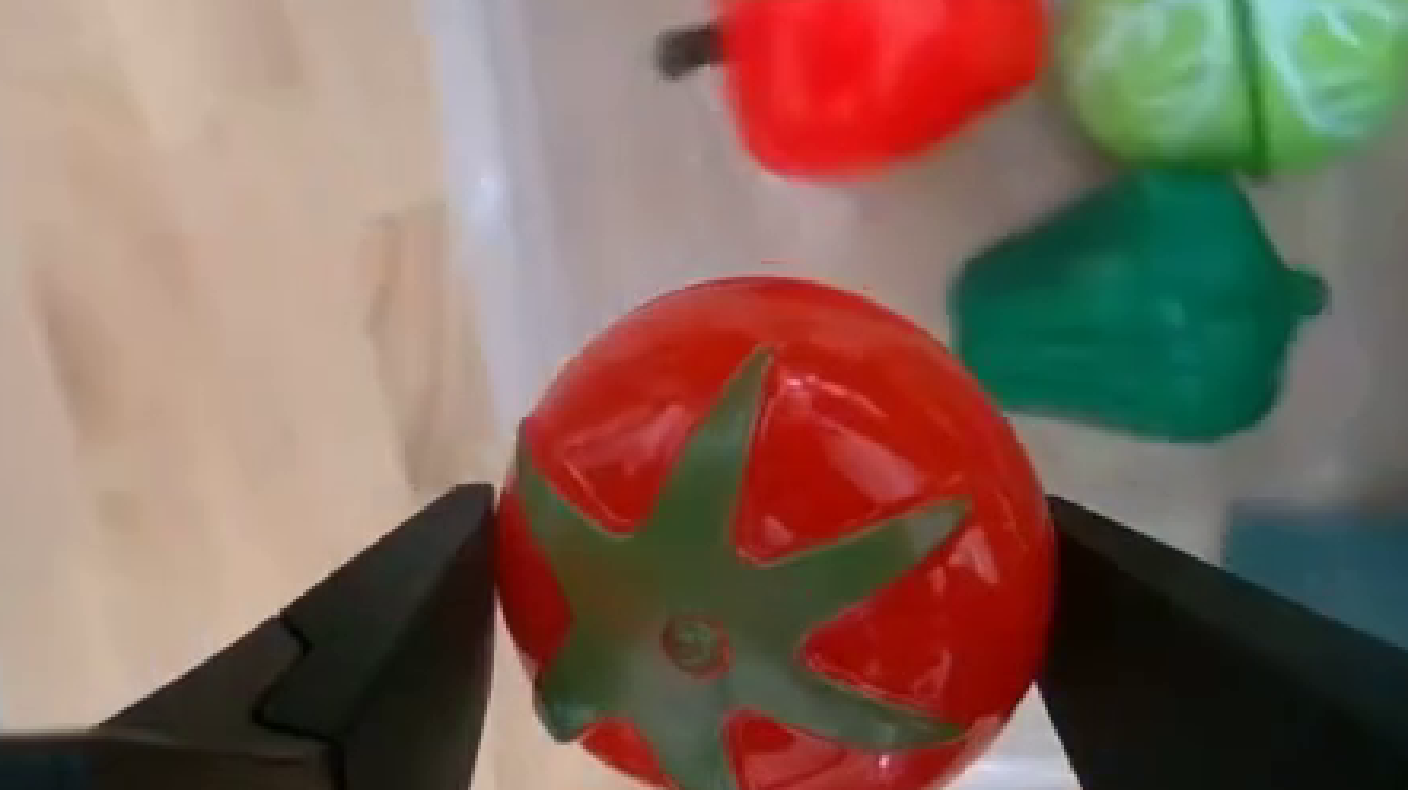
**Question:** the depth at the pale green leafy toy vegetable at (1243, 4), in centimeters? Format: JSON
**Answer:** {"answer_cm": 15.3}

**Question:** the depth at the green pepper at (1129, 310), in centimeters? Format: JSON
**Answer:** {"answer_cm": 16.2}

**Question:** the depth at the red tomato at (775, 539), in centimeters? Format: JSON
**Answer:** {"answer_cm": 8.3}

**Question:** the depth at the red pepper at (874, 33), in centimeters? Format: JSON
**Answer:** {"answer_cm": 15.9}

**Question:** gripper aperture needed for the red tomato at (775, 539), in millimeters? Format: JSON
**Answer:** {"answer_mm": 49}

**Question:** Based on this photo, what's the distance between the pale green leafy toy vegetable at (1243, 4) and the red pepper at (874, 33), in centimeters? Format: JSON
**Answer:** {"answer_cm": 5.4}

